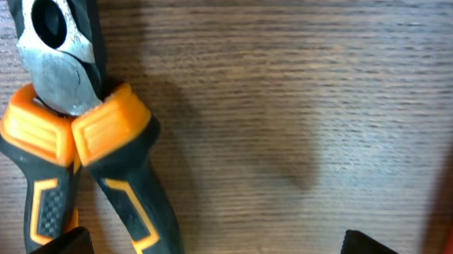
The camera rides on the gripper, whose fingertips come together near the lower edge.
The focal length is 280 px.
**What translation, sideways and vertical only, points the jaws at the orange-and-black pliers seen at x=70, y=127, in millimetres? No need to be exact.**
37 mm left, 44 mm up

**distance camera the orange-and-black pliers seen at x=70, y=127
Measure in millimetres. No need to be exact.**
71 mm

